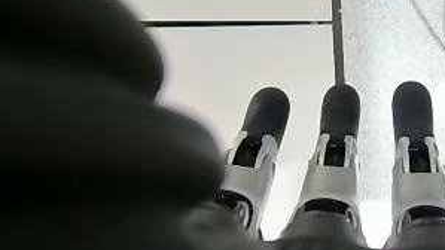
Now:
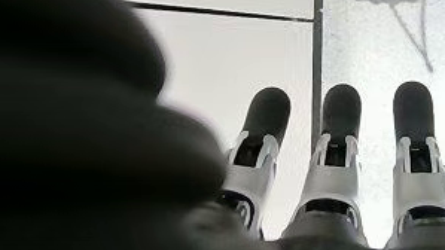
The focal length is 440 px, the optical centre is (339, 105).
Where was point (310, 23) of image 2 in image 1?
[329, 24]
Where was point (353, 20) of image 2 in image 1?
[372, 18]
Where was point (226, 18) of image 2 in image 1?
[247, 26]
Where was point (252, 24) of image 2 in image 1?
[272, 30]
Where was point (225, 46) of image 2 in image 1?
[247, 53]
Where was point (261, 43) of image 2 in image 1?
[282, 48]
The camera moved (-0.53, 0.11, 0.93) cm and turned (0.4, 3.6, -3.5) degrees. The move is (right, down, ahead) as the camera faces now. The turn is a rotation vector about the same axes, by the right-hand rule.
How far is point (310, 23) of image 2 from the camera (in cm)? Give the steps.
Match in image 1: (329, 24)
Lens distortion: small
Without the rotation = (329, 24) rotated by (-0.4, -3.6, 3.5) degrees = (306, 26)
Shift in x = 306 - 310 = -4 px, too small to triangulate
Estimated depth ≈ 46.4 cm
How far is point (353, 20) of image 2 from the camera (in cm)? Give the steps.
Match in image 1: (372, 18)
Lens distortion: small
Without the rotation = (372, 18) rotated by (-0.4, -3.6, 3.5) degrees = (349, 23)
Shift in x = 349 - 353 = -4 px, too small to triangulate
Estimated depth ≈ 53.5 cm
